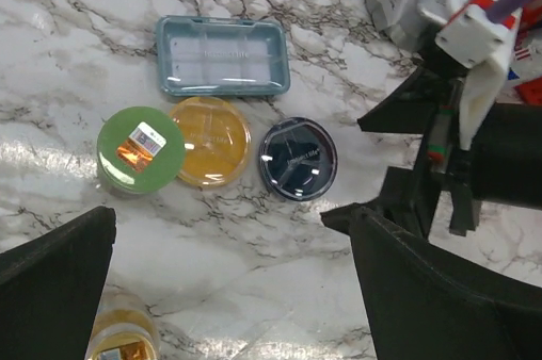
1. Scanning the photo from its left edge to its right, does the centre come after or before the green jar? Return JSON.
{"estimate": "after"}
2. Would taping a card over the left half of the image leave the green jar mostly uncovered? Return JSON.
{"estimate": "no"}
